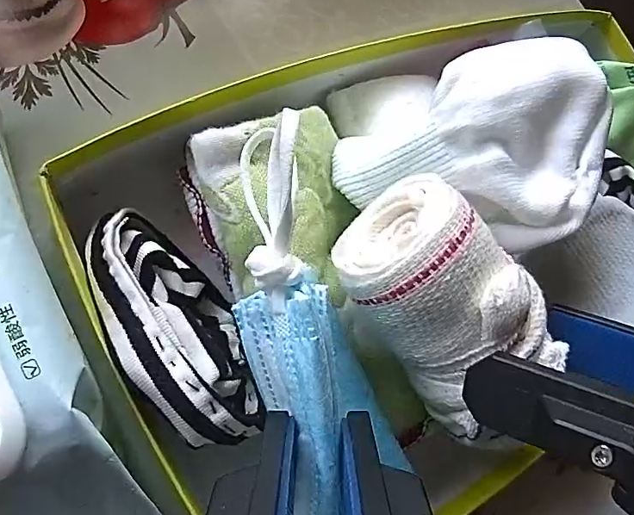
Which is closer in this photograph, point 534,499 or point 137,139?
point 137,139

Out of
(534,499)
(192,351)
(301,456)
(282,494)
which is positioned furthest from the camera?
(534,499)

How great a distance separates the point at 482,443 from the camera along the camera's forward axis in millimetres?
137

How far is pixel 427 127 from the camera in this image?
147mm

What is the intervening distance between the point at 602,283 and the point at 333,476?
0.119 meters

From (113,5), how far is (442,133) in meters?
0.144

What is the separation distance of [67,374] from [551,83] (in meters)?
0.163

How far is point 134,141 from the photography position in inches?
5.93

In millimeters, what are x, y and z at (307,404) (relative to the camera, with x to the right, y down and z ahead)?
(-2, 31, 110)

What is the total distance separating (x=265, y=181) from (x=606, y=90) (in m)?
0.127

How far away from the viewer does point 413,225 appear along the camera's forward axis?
126 millimetres

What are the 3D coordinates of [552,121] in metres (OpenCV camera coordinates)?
(0.075, -0.045, 0.155)

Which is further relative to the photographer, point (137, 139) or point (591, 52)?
point (591, 52)

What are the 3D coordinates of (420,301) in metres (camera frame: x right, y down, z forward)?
(0.025, 0.010, 0.124)

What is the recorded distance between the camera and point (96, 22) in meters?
0.186

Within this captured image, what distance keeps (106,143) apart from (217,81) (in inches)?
2.59

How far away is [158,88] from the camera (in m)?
0.188

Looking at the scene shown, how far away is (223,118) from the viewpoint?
16.4cm

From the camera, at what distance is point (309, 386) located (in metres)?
0.110

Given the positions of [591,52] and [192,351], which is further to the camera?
[591,52]

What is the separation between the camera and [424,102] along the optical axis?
187mm

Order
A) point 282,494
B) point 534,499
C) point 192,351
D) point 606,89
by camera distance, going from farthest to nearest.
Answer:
point 534,499
point 606,89
point 192,351
point 282,494

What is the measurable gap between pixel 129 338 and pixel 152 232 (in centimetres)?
3.9
